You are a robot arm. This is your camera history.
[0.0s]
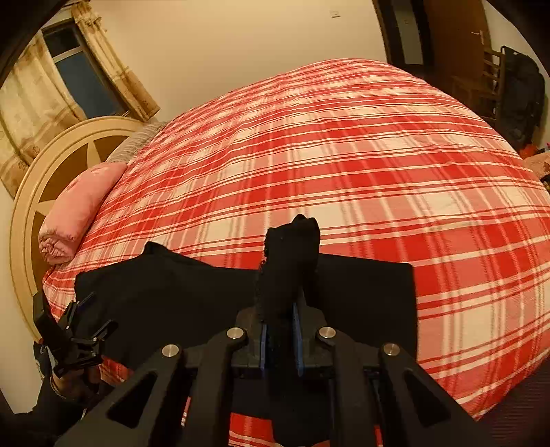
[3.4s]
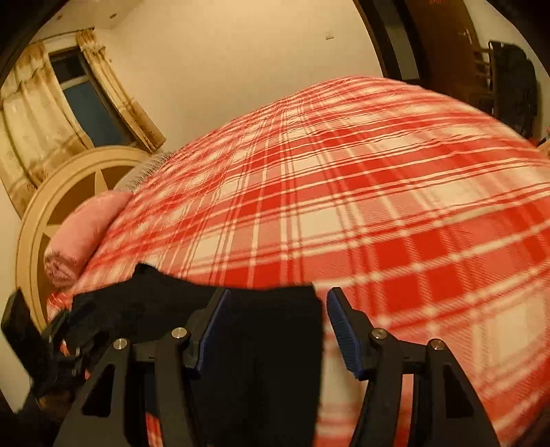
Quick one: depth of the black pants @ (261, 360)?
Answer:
148 mm
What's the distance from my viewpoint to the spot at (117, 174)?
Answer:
1290 mm
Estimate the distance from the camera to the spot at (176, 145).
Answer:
2054 mm
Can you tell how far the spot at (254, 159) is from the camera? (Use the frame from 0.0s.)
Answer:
430 mm
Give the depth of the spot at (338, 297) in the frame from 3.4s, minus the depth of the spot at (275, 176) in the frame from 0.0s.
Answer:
-259 mm
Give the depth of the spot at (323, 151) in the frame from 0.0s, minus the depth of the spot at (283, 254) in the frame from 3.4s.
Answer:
141 mm
